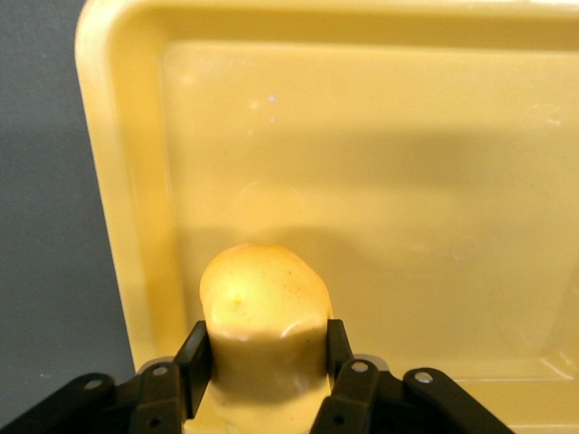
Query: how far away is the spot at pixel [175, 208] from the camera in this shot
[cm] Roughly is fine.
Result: about 19 cm
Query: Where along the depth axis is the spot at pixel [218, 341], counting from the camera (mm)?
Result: about 138 mm
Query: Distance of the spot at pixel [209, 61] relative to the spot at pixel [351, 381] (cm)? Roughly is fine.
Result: about 15 cm
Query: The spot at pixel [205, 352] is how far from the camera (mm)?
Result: about 143 mm
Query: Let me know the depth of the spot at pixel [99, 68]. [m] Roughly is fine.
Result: about 0.15 m
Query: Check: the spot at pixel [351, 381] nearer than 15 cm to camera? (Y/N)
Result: Y
